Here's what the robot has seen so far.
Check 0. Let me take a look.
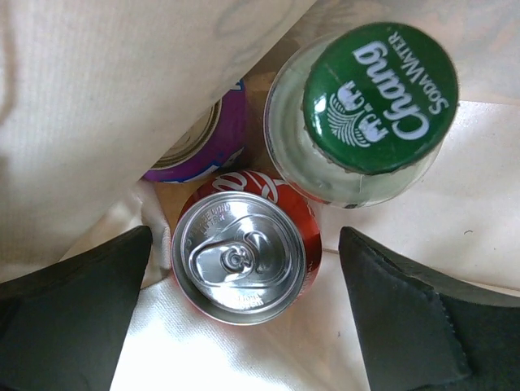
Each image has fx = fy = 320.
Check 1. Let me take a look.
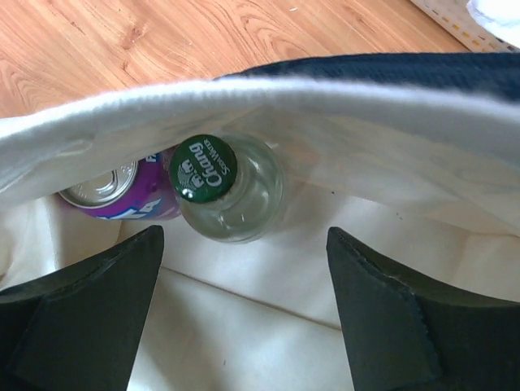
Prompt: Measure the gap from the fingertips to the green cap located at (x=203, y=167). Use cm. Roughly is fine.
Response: The fingertips are 4 cm from the green cap located at (x=203, y=167).

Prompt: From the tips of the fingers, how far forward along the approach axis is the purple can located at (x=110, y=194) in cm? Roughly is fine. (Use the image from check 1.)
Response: 4 cm more.

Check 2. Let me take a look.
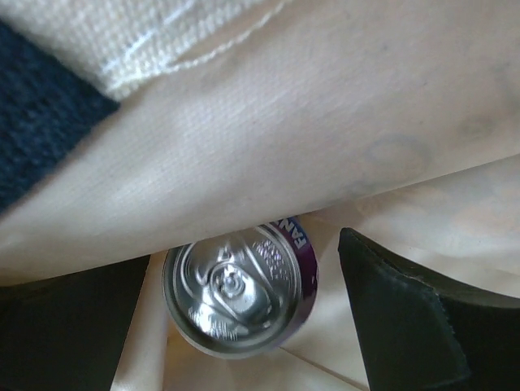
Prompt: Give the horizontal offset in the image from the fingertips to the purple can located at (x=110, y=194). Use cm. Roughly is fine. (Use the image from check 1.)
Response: Looks like 8 cm to the left.

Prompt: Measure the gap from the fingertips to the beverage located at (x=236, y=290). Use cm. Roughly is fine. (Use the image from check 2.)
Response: roughly 3 cm

